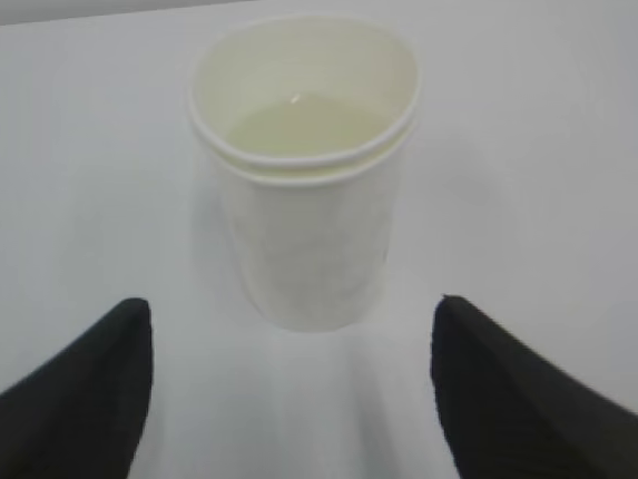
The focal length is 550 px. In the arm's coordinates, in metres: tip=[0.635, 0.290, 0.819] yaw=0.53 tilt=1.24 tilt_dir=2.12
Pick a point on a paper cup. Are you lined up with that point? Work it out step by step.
Paper cup: pixel (304, 191)
Going straight down, the gripper lands at: (299, 473)
Offset right in the image: about 0.003 m
Offset up in the image: about 0.035 m
Image right, in the arm's axes = (cos(yaw), sin(yaw)) = (cos(0.53), sin(0.53)) = (0.863, 0.506)
Image up, in the arm's axes = (-sin(yaw), cos(yaw)) = (-0.506, 0.863)
Move = offset right * image right + offset up * image up = 0.003 * (0.863, 0.506) + 0.035 * (-0.506, 0.863) = (-0.015, 0.032) m
Target = tip + move = (0.635, 0.290) + (-0.015, 0.032) = (0.620, 0.322) m
Distance to move = sqrt((-0.015)^2 + 0.032^2) = 0.035 m
Lined up (within 0.02 m)? 0.035 >= 0.02, so no
